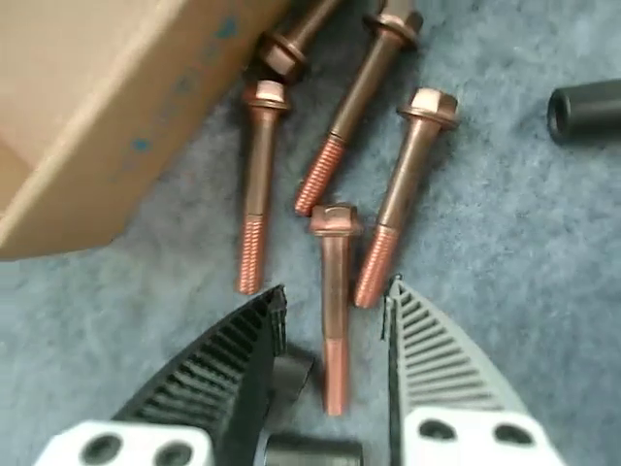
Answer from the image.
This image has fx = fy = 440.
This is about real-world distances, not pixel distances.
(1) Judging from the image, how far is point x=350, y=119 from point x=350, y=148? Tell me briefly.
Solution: The estimated distance from point x=350, y=148 to point x=350, y=119 is 0.4 inches.
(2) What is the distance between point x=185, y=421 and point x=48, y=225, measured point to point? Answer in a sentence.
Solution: The real-world distance between point x=185, y=421 and point x=48, y=225 is approximately 3.2 inches.
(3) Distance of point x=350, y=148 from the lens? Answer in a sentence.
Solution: Relative to the camera, point x=350, y=148 sits at a depth of 6.1 inches.
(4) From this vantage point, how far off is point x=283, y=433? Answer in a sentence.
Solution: Relative to the camera, point x=283, y=433 sits at a depth of 6.4 inches.
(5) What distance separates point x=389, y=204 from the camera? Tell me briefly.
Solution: Point x=389, y=204 is at a depth of 5.7 inches.
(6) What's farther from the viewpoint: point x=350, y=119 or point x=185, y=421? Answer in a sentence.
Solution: Looking at point x=350, y=119 and point x=185, y=421, the one further back is point x=350, y=119.
